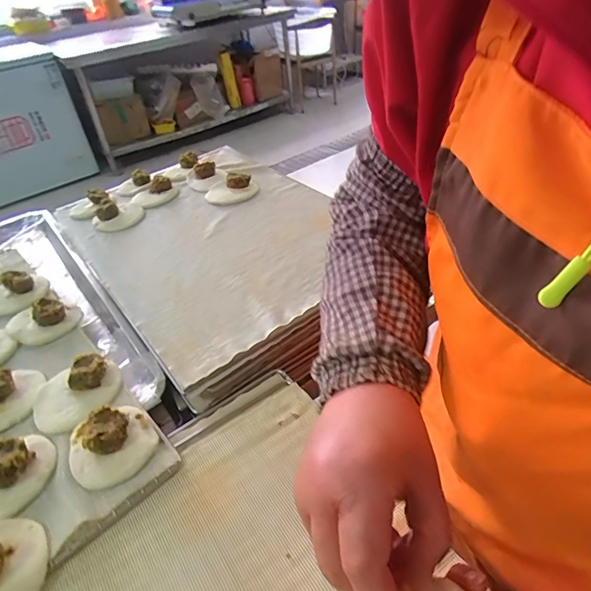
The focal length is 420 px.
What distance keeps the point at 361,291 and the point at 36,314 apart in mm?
483

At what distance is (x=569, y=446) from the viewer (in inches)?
7.21

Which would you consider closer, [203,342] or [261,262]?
[203,342]

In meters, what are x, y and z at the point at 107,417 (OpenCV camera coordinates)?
(-0.189, 0.123, 0.426)

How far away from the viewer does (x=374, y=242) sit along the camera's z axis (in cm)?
32.6

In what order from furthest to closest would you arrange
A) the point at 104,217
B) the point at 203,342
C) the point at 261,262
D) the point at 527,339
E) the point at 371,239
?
the point at 104,217 → the point at 261,262 → the point at 203,342 → the point at 371,239 → the point at 527,339

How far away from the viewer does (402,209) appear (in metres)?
0.34

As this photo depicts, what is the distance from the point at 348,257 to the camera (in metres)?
0.33

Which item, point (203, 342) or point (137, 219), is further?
point (137, 219)

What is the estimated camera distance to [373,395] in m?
0.25

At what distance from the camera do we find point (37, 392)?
0.49 m

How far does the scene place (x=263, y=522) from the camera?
0.37 m

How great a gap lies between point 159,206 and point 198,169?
0.422 feet

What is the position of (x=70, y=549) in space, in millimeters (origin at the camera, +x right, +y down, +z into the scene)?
(-191, 216, 361)

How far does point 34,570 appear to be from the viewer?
347 millimetres

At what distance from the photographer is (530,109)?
0.17m

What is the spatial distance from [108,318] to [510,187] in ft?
1.91

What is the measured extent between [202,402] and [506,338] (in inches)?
14.09

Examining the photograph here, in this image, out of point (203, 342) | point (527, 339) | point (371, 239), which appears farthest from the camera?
point (203, 342)

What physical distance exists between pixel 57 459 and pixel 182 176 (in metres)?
0.65

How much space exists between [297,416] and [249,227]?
1.207 ft

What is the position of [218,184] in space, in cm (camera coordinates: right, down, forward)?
(-15.2, -21.8, 83.4)

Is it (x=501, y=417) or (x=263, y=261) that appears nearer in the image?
(x=501, y=417)
